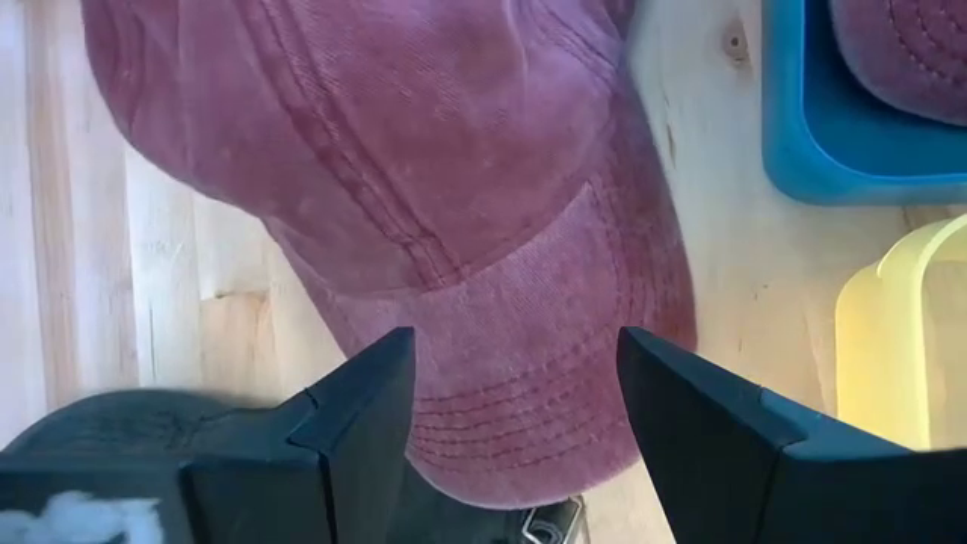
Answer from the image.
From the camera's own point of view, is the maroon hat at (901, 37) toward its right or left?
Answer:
right
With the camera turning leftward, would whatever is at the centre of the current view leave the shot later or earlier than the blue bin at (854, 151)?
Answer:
later
